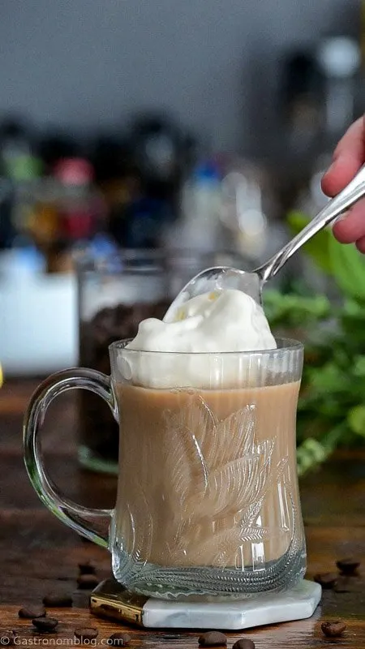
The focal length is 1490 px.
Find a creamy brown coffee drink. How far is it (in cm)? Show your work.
Position in the image: (208, 445)
Edges: (206, 294), (208, 589)
Apparent span = √((208 - 206)² + (589 - 294)²) = 295 px
Actual span ≈ 11.9 cm
Depth = focal length · actual span / apparent span = 1490 · 11.9 / 295 = 60.1 cm
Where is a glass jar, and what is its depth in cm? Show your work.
Position in the image: (120, 320)
Edges: (79, 462), (152, 250)
Apparent span = √((152 - 79)² + (462 - 250)²) = 224 px
Actual span ≈ 13.2 cm
Depth = focal length · actual span / apparent span = 1490 · 13.2 / 224 = 87.8 cm
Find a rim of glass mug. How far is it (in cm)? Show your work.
Position in the image: (248, 352)
Edges: (109, 349), (303, 347)
Apparent span = √((303 - 109)² + (349 - 347)²) = 194 px
Actual span ≈ 8.2 cm
Depth = focal length · actual span / apparent span = 1490 · 8.2 / 194 = 63.0 cm
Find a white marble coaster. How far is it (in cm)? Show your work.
Position in the image: (234, 611)
Edges: (142, 619), (319, 601)
Apparent span = √((319 - 142)² + (619 - 601)²) = 178 px
Actual span ≈ 7.1 cm
Depth = focal length · actual span / apparent span = 1490 · 7.1 / 178 = 59.4 cm
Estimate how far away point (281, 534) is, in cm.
60.9
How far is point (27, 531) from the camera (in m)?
0.734
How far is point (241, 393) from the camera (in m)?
0.596
